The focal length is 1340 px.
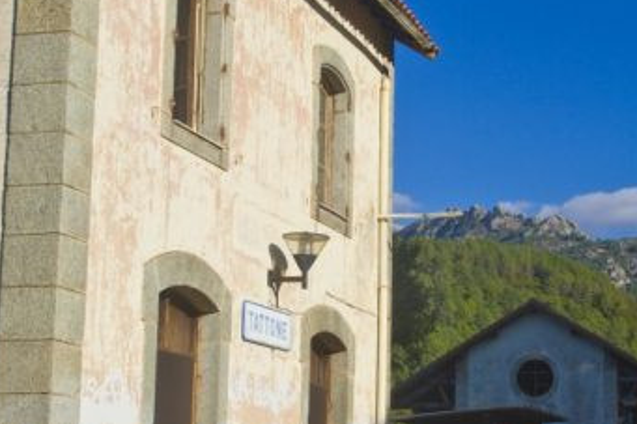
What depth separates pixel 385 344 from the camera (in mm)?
16783

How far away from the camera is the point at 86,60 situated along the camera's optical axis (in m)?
10.1

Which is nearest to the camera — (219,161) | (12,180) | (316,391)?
(12,180)

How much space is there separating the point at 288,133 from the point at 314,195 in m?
0.96

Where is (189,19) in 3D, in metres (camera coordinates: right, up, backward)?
(-1.17, 1.77, -12.51)

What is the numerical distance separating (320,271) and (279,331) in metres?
1.55

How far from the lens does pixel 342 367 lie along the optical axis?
15.5m

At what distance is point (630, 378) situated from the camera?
123ft

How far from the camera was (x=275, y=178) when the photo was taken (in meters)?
13.8

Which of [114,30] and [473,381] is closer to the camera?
[114,30]

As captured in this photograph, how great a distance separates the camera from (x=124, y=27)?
1077 cm

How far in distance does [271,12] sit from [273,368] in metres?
3.61

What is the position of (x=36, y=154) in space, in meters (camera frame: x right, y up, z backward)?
(-1.99, 0.41, -9.77)

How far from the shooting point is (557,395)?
38.0 m

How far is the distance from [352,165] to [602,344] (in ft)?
74.9

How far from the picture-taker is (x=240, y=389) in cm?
1262

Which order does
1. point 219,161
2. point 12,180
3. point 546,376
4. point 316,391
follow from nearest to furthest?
point 12,180 < point 219,161 < point 316,391 < point 546,376

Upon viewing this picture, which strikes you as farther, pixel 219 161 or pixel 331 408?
pixel 331 408

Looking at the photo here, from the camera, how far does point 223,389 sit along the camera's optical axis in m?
12.2

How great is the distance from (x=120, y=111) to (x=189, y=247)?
1571 mm

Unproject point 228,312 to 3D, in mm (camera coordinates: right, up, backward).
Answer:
(-805, -915, -12348)

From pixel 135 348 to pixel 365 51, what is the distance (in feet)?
23.3
